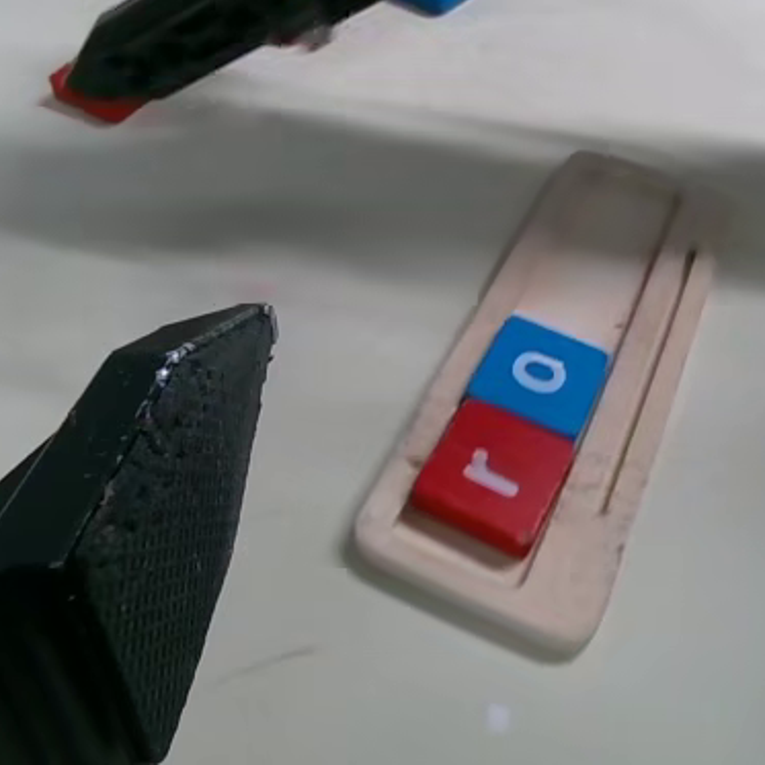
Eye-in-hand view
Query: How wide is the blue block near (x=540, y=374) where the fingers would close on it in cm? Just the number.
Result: 3.1
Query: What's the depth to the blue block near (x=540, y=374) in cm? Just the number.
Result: 21.3
